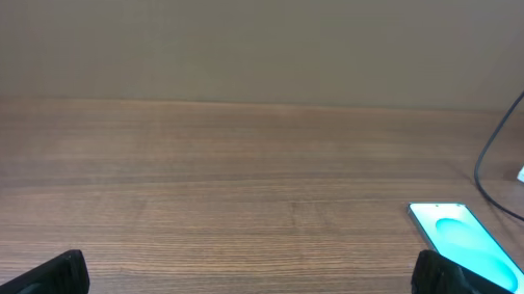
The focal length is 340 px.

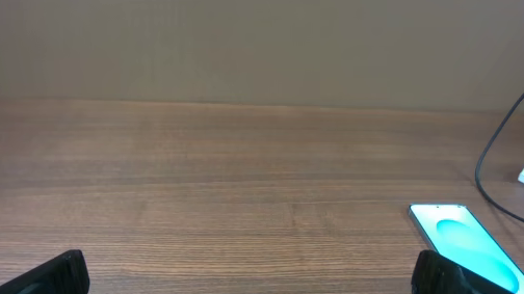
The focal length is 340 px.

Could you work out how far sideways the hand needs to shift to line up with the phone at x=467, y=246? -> right: 8.5 inches
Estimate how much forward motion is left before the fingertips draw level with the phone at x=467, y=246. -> 7.5 inches
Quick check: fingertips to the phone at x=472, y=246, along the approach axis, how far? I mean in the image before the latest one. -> 7.4 inches
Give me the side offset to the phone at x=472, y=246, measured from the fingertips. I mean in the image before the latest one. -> right: 8.7 inches
